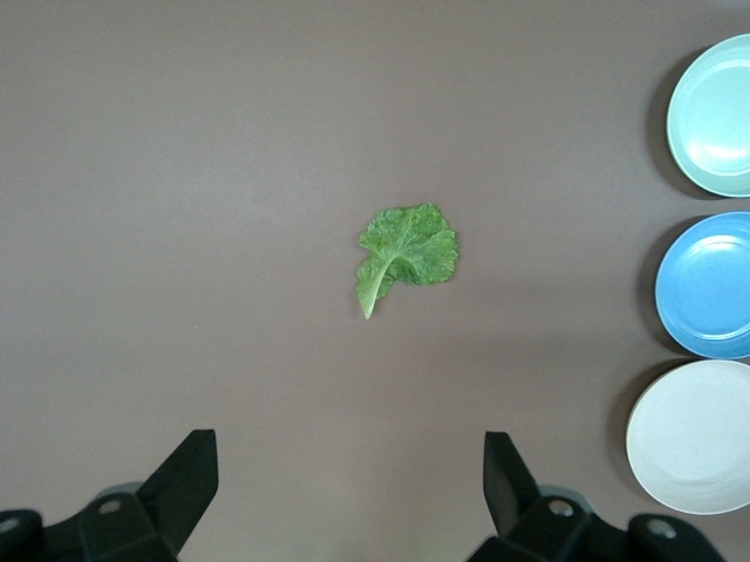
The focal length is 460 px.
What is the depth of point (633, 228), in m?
0.615
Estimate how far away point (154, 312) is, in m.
0.647
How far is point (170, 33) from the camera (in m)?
0.600
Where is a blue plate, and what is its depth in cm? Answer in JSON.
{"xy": [704, 269], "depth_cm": 60.9}
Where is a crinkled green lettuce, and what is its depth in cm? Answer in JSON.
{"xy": [410, 240], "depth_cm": 61.1}
